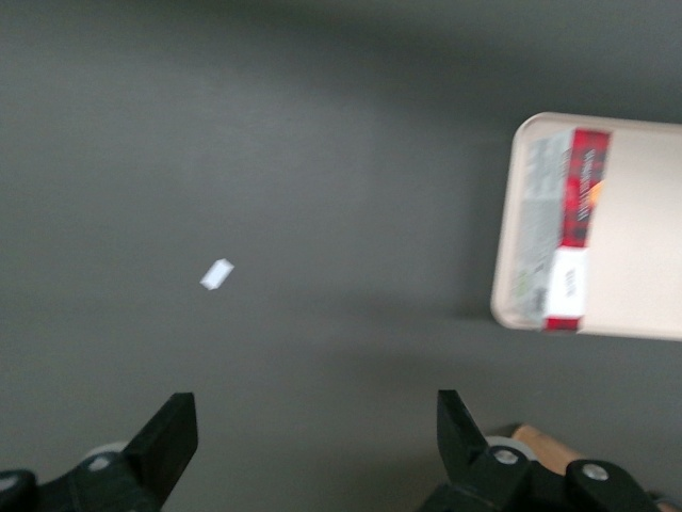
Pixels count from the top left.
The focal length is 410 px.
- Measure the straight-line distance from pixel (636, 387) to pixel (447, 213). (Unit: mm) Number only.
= 352
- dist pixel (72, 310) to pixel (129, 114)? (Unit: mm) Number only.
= 250
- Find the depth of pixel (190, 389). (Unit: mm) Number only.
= 526
